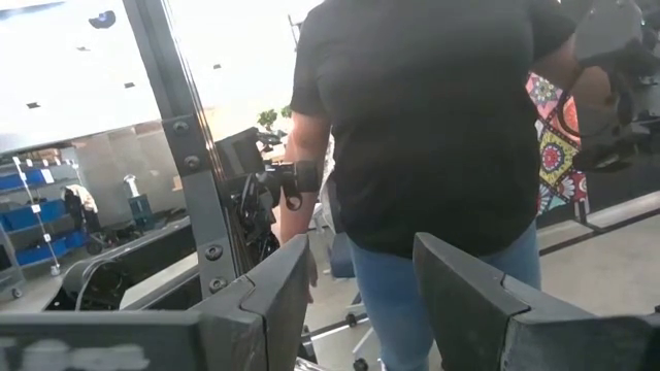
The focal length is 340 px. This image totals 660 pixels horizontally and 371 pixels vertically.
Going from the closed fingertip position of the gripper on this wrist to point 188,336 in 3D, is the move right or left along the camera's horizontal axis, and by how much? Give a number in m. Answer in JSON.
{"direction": "left", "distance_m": 0.026}

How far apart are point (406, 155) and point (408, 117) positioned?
0.064 m

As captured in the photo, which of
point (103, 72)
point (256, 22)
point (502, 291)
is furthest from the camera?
point (103, 72)

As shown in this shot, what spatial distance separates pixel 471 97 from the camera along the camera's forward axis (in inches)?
22.29

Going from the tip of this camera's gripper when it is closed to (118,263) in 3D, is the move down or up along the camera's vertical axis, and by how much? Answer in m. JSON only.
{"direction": "down", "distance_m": 0.049}

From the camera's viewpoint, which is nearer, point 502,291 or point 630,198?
point 502,291

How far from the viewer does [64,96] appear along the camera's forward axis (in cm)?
414.6

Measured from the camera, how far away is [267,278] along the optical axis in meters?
0.073

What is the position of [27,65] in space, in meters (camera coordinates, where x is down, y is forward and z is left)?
(-1.442, 3.915, 3.581)

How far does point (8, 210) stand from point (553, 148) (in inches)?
252.76

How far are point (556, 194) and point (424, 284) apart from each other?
267.0 cm

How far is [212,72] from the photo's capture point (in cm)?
351.0

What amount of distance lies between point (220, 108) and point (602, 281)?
3437mm

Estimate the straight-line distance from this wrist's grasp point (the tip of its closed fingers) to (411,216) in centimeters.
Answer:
53.7

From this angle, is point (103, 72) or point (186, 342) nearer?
point (186, 342)

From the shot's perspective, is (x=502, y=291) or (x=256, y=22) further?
(x=256, y=22)

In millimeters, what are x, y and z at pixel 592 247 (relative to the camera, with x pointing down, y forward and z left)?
(373, 2056, -1618)

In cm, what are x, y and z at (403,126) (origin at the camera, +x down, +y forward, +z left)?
(-10.8, 58.7, -12.7)

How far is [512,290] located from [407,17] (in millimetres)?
598

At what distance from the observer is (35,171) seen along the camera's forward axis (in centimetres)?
472.1

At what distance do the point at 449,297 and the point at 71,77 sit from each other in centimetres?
531.7

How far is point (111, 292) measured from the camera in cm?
29.4

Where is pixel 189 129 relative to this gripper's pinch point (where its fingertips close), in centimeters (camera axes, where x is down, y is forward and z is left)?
(-5.3, 8.6, 9.3)

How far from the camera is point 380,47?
0.573m

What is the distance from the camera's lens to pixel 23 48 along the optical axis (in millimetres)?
3842

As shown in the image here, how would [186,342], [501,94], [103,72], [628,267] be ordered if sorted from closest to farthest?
[186,342], [501,94], [628,267], [103,72]

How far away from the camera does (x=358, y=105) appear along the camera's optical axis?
59.4cm
